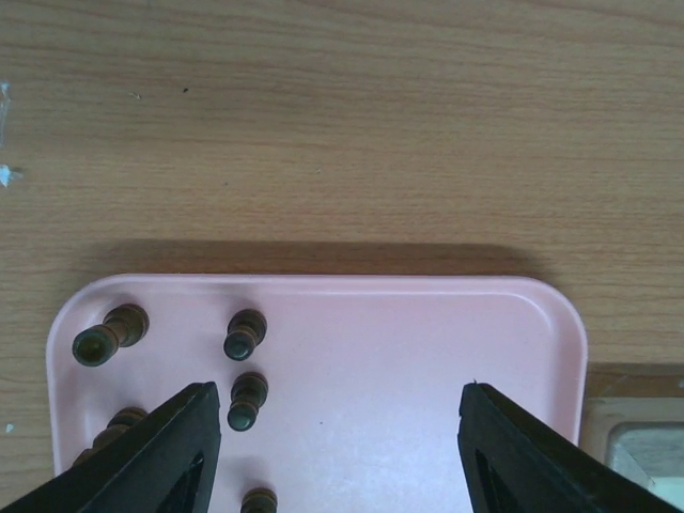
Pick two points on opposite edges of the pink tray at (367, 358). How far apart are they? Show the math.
Actual size ≈ 22.2 cm
Edges: (49, 393), (581, 393)
Apparent size = 581 - 49 = 532 px
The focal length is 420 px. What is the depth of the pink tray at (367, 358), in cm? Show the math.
Depth = focal length * actual size / apparent size = 420 * 22.2 / 532 = 17.5 cm
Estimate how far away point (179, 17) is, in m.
0.160
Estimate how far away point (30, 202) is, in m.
0.166
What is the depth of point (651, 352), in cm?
19.3
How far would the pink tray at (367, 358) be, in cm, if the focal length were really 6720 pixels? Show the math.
Depth = focal length * actual size / apparent size = 6720 * 22.2 / 532 = 280.4 cm
